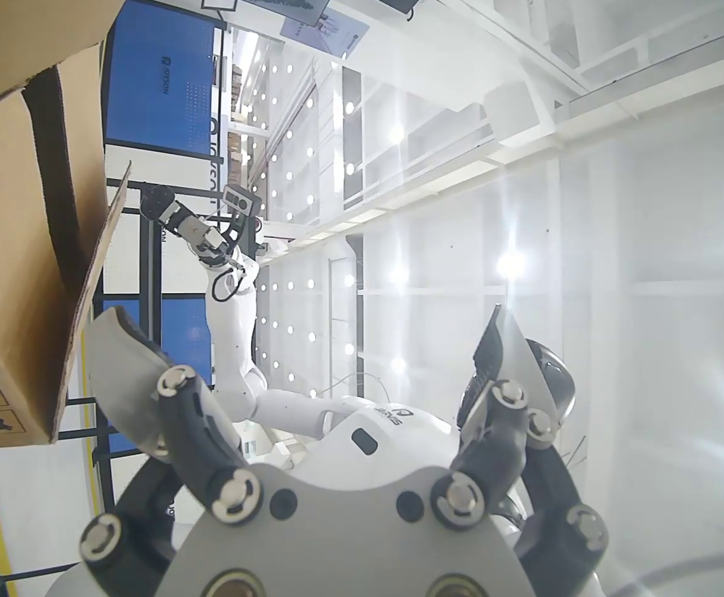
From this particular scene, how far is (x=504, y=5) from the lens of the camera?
145.21 inches

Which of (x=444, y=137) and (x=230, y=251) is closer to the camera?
(x=230, y=251)

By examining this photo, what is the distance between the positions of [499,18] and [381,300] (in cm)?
438.4

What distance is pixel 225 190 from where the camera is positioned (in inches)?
20.51

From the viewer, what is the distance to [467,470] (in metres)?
0.066

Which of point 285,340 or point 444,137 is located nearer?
point 444,137

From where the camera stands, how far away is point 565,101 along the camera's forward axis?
13.410 feet

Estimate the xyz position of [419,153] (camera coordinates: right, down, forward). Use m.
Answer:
(0.998, -2.509, 5.107)

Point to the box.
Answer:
(10, 241)

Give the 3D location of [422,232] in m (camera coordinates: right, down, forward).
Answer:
(1.096, -1.211, 5.459)

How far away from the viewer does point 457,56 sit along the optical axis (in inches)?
134.32

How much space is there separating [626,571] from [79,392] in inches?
225.12

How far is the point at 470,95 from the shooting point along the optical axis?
12.900 ft

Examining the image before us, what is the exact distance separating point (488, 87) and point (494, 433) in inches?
195.93

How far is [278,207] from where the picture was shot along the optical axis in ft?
22.947

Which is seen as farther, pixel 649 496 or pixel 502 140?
pixel 502 140

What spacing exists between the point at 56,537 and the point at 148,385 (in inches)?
115.96

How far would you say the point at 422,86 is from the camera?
12.608ft
